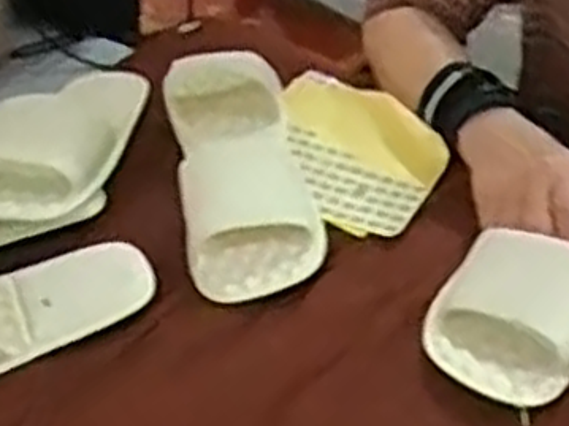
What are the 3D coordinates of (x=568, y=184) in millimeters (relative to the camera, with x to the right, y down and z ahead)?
(203, -21, 788)

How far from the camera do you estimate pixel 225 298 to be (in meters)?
0.782

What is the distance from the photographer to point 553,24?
3.147ft

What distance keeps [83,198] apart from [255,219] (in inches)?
5.29

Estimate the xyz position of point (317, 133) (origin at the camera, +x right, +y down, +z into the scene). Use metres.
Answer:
(0.028, -0.066, 0.908)

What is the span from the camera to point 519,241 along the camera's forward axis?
2.546ft

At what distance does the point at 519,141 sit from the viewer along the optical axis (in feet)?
2.694

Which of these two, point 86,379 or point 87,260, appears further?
point 87,260

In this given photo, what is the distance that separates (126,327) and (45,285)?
0.072m

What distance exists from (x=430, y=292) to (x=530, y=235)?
8.1 centimetres

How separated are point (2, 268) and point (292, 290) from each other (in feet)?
0.701

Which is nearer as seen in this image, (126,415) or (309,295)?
(126,415)

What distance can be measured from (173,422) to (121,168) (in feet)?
0.850

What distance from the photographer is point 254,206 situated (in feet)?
2.723

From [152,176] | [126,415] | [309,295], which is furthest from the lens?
[152,176]

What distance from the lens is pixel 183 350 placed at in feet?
2.449

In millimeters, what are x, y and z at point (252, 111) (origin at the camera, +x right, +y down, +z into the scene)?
(-28, -89, 950)

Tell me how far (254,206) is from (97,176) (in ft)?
0.425

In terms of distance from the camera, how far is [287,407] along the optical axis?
2.293 ft

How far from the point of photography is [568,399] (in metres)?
0.713

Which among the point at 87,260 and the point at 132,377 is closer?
the point at 132,377

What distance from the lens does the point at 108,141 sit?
2.891 ft

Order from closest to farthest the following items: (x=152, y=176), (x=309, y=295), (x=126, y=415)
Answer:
1. (x=126, y=415)
2. (x=309, y=295)
3. (x=152, y=176)
